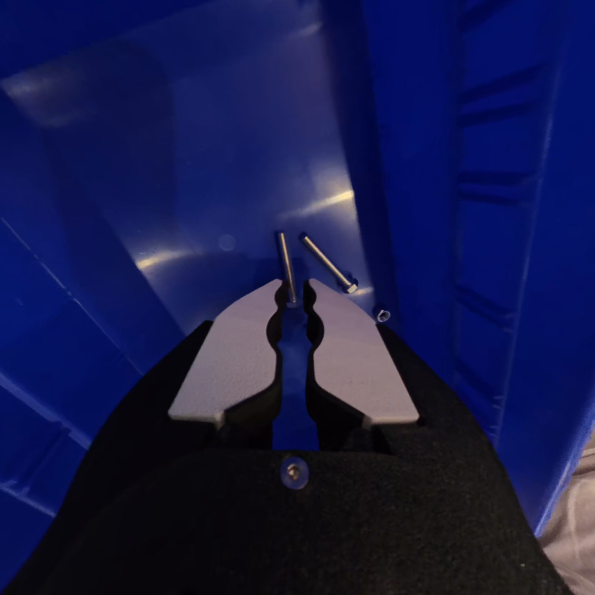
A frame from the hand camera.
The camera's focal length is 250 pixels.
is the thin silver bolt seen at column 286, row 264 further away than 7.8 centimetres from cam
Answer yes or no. Yes.
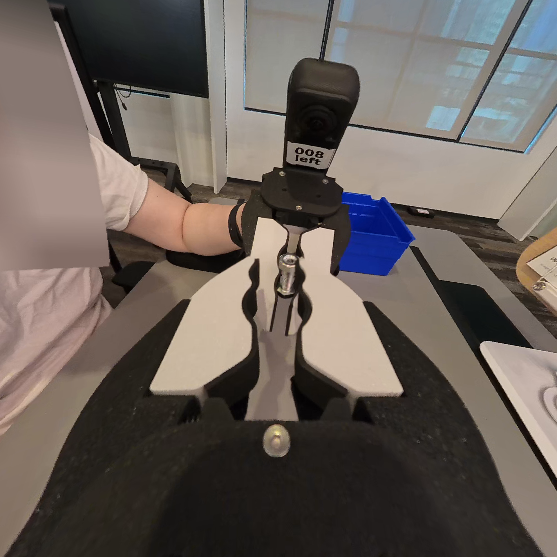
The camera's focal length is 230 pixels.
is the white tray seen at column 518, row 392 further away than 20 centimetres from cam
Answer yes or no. Yes.
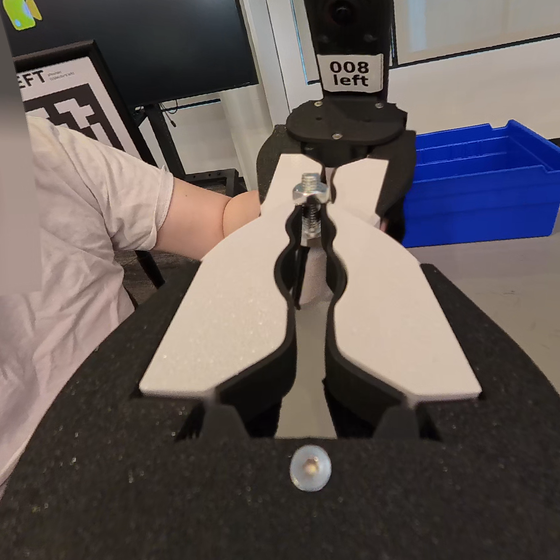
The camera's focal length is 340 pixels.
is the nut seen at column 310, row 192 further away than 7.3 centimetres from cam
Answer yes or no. Yes.
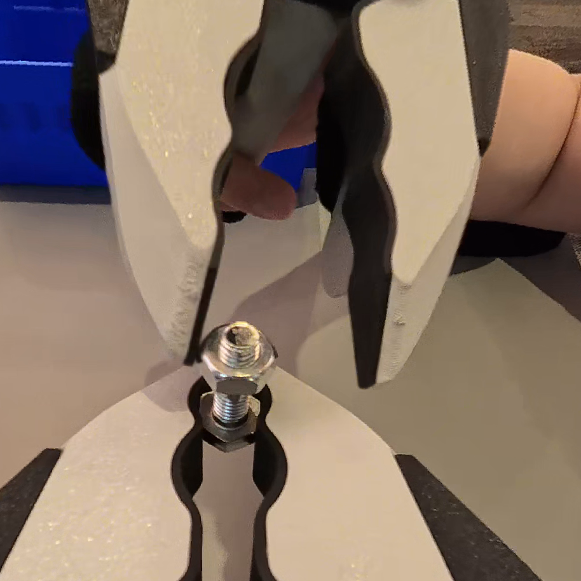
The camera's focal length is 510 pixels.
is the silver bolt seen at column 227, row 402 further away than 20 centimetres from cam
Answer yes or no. No.
